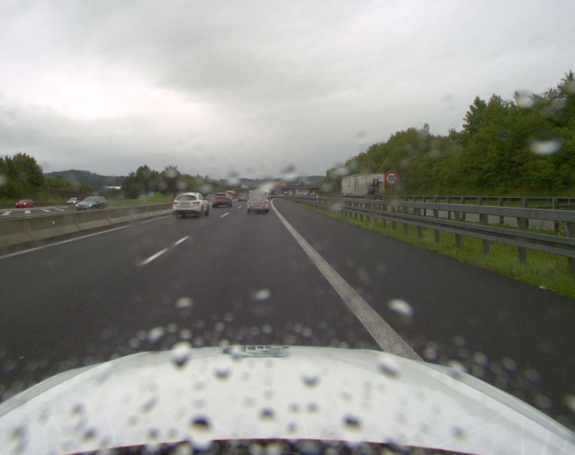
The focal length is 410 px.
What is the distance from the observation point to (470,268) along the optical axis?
8.36m

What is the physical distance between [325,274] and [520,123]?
122ft

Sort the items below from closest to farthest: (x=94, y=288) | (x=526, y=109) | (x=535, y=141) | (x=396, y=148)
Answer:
(x=94, y=288), (x=535, y=141), (x=526, y=109), (x=396, y=148)

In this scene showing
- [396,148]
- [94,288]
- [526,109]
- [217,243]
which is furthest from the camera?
[396,148]

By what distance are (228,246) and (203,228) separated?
6195mm

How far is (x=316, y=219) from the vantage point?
23.5m

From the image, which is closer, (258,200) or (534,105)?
(258,200)

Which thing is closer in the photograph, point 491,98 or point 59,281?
point 59,281

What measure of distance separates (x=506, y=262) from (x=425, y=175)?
52.4 meters

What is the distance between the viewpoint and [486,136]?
44.8 metres

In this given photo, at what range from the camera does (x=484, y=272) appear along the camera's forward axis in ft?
26.1

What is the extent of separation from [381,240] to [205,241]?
221 inches

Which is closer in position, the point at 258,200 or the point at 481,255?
the point at 481,255

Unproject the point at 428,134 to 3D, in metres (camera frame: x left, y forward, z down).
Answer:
(-23.89, 71.49, -15.97)

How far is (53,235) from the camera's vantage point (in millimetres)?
13988

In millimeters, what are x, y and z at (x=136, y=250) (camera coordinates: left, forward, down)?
(4254, 11151, 622)

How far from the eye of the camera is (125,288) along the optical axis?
6506 millimetres

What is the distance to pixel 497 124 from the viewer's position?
42248mm

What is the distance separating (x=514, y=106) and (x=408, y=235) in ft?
120

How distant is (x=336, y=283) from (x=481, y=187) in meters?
40.7

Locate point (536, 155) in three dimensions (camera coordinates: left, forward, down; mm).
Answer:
(-19910, 34621, -5882)

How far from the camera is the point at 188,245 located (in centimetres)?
1220

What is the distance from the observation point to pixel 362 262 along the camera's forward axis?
9.04 m
